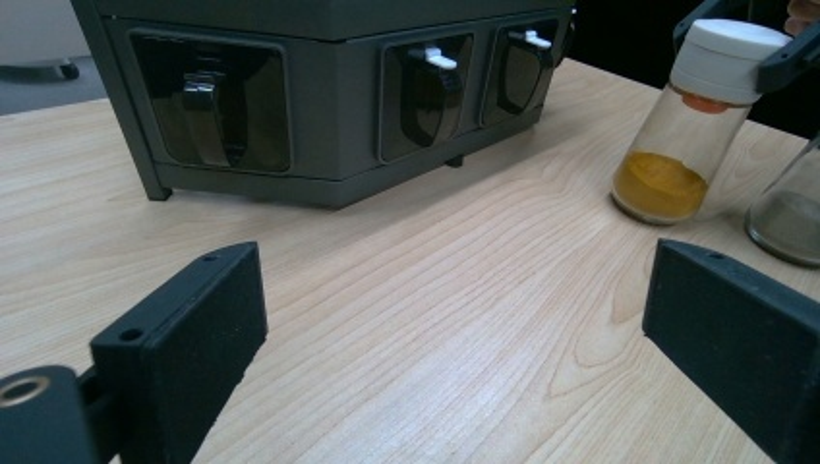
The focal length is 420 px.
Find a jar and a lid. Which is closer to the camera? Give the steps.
Jar: pixel (675, 153), depth ≈ 33.2 cm
Lid: pixel (728, 47), depth ≈ 28.3 cm
Compare the depths: 28.3 < 33.2
Closer to the camera: lid
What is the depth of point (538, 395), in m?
0.237
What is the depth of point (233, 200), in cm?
35.5
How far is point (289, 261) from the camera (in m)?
0.304
